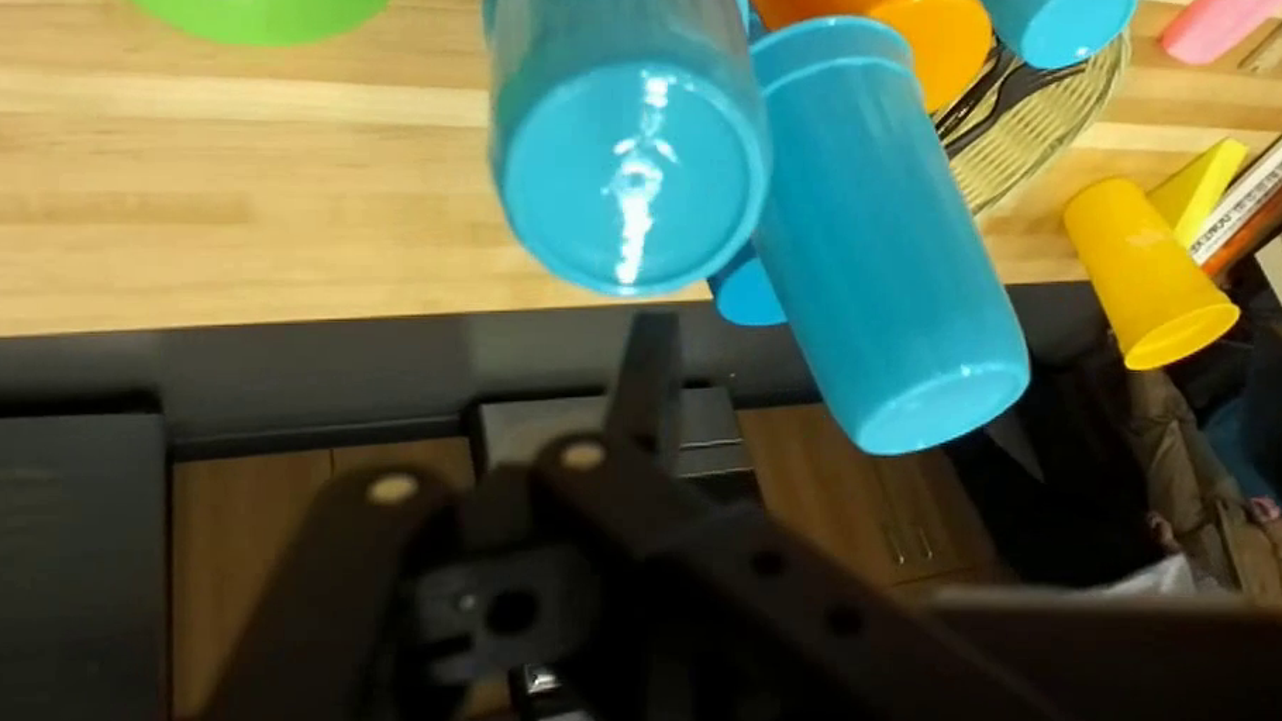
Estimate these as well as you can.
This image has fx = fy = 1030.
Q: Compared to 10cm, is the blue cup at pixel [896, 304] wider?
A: no
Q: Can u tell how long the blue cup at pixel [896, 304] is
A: 12.7cm
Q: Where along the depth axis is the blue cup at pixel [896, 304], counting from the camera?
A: 27.6cm
